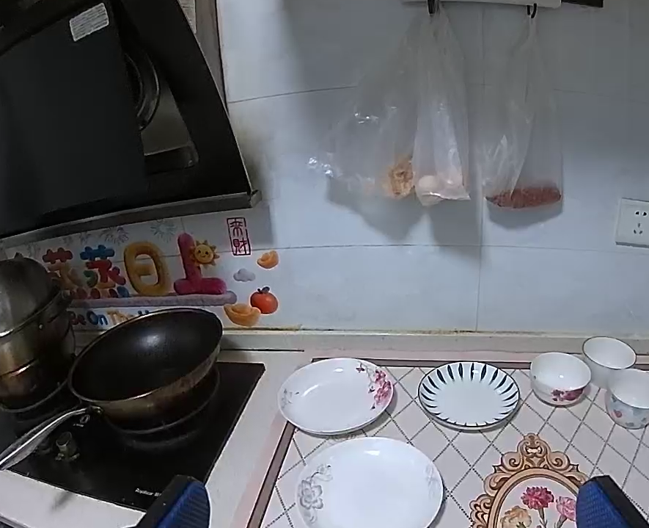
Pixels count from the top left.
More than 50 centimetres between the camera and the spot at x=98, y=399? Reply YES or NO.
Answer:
YES.
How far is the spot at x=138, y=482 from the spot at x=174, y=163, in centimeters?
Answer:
57.8 centimetres.
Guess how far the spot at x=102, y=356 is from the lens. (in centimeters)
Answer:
86.2 centimetres.
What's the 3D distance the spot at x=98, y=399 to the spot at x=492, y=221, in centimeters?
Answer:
83.6 centimetres.
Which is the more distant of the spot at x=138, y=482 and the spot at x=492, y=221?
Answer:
The spot at x=492, y=221.
